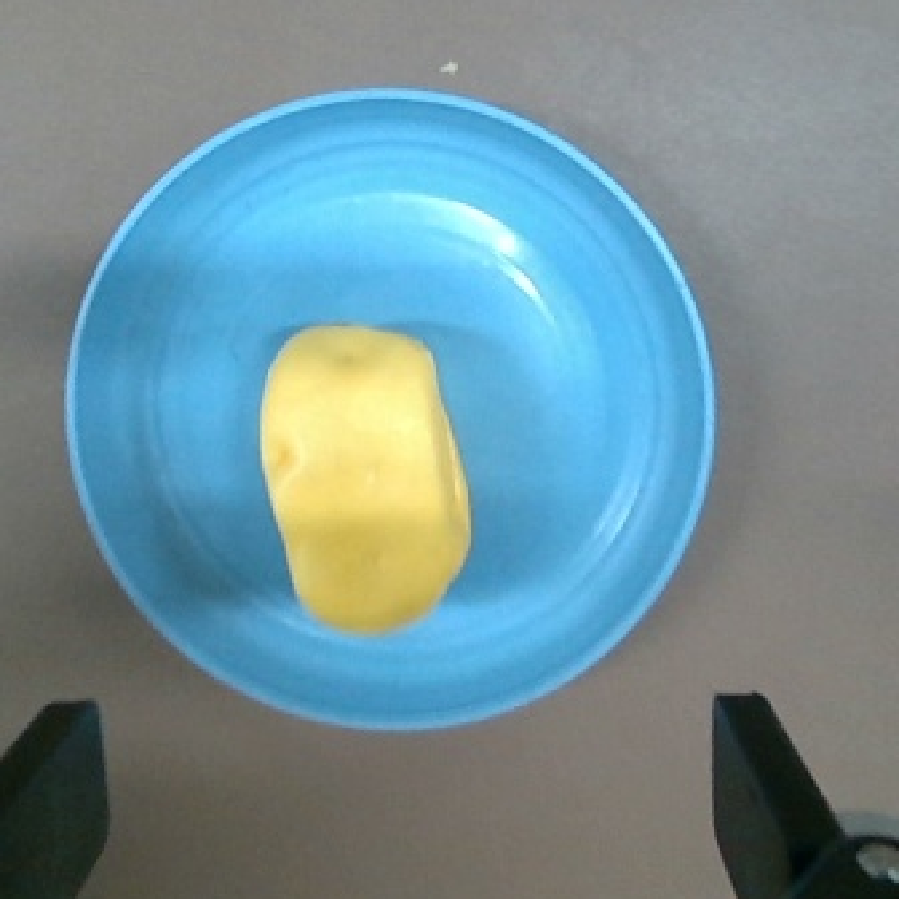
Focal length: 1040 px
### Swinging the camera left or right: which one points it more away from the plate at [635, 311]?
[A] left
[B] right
A

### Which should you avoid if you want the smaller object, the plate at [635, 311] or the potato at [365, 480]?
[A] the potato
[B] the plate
B

